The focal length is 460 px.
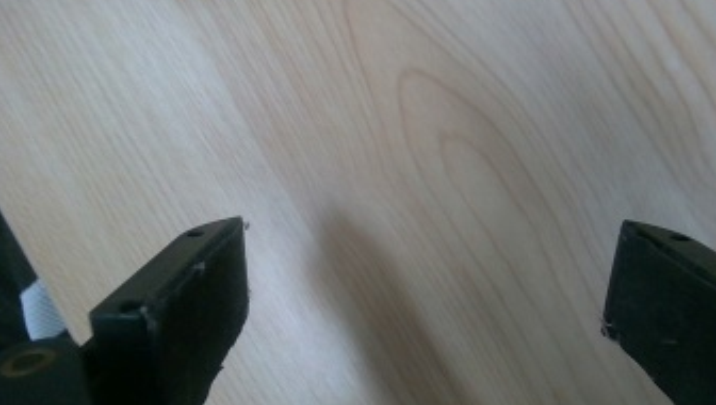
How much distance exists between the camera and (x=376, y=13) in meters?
0.135

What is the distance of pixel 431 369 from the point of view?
12.7cm

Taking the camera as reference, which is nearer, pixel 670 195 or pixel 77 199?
pixel 670 195

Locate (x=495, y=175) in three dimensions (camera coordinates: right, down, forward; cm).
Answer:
(3.9, -0.7, 12.8)

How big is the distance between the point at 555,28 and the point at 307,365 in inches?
4.64

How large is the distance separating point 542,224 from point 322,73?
7.6 centimetres

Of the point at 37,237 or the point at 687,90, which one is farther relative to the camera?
the point at 37,237

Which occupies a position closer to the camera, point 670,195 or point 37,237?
point 670,195

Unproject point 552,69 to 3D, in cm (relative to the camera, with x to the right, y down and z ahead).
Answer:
(5.4, -3.7, 12.8)

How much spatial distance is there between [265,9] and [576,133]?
3.78 inches

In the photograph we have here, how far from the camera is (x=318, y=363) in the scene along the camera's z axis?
0.131 m

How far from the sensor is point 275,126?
0.450ft

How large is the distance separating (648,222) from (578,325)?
3.4 centimetres

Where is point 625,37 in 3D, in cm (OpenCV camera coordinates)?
(7.4, -4.6, 12.6)

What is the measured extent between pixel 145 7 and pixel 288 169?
0.066 m

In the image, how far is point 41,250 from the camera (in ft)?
0.473

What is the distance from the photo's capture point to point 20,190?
0.480 feet

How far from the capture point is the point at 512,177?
0.419ft

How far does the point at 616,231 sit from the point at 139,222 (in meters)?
0.137

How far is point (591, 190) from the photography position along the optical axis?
0.125m

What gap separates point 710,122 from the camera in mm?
122
